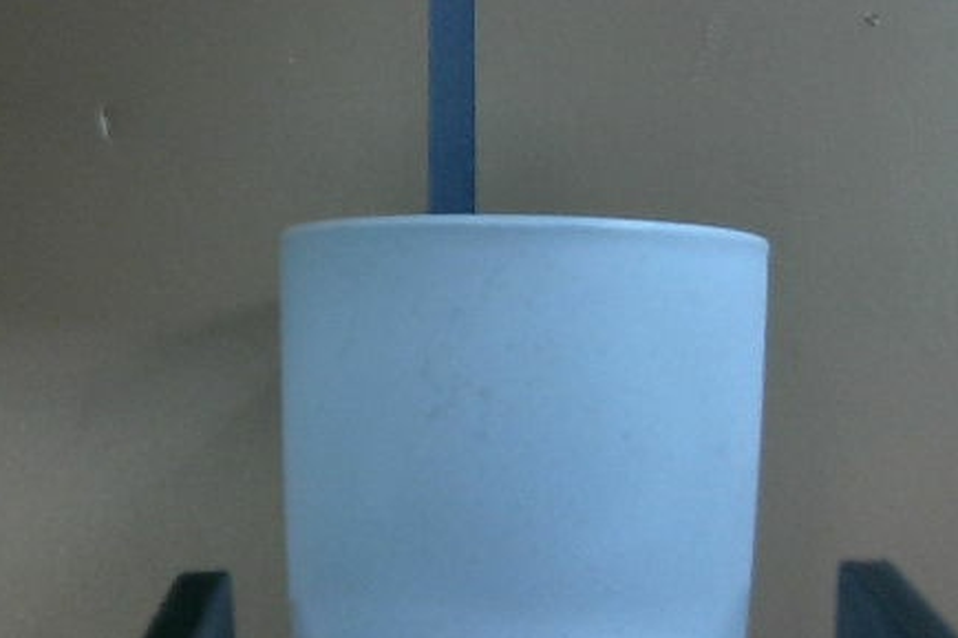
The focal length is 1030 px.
(1) The cup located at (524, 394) - up or down from the tool axis in the wrist image?
Solution: up
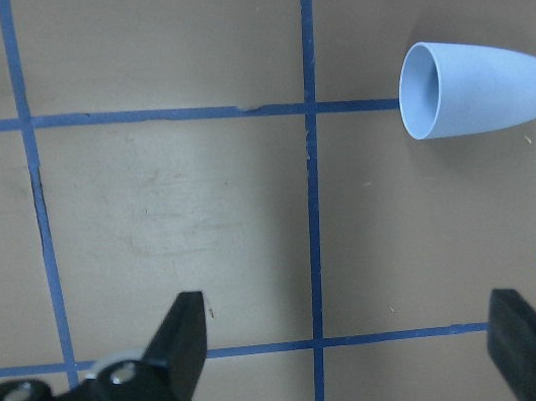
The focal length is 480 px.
(2) The cup - up or down from the tool axis in the wrist image?
Solution: up
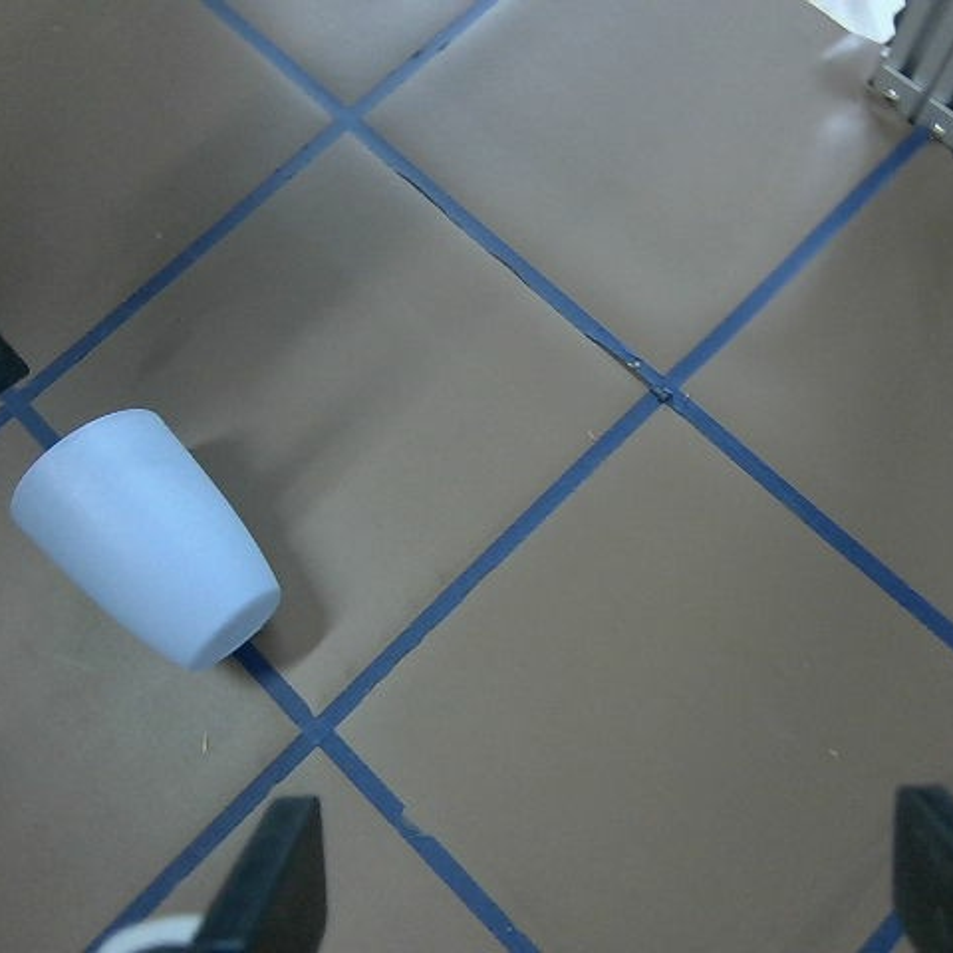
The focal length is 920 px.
(3) The cup located at (118, 501) - up or down from the tool axis in the wrist image?
Solution: up
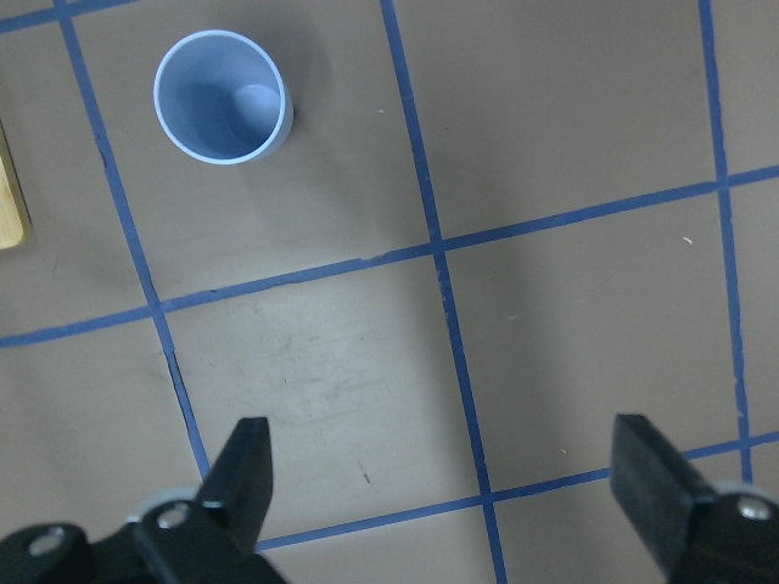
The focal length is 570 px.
(4) The cup - up or down from the tool axis in the wrist image?
Solution: up
